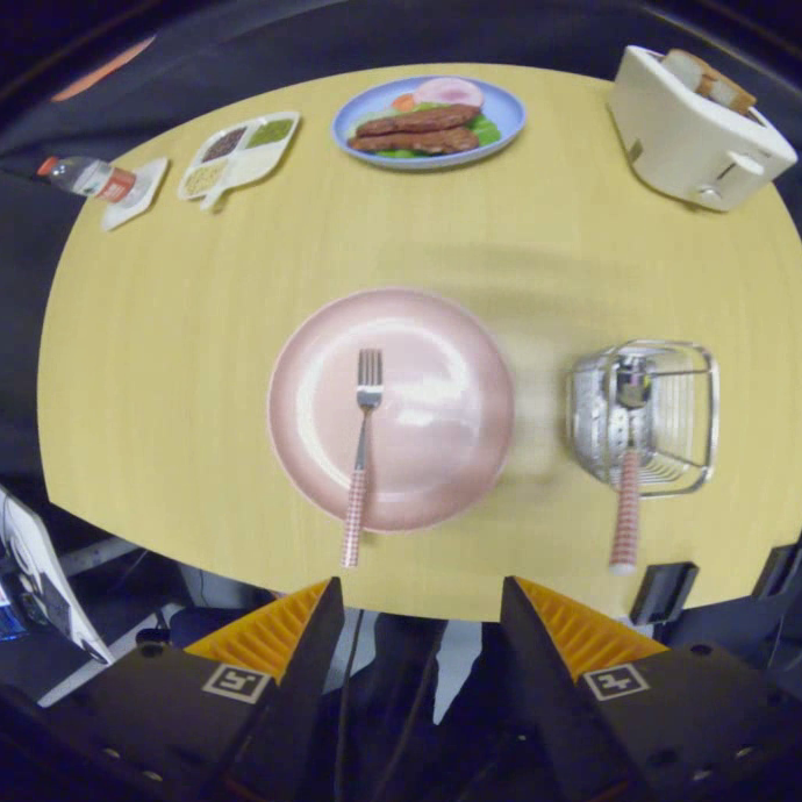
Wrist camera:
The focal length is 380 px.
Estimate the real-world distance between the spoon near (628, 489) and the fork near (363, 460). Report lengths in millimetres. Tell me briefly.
~192 mm
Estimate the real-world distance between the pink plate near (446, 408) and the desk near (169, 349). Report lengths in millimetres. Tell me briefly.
~298 mm
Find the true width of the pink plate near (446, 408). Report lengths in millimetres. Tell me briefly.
Best guess: 194 mm.
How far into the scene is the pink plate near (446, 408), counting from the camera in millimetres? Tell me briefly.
Estimated at 288 mm.
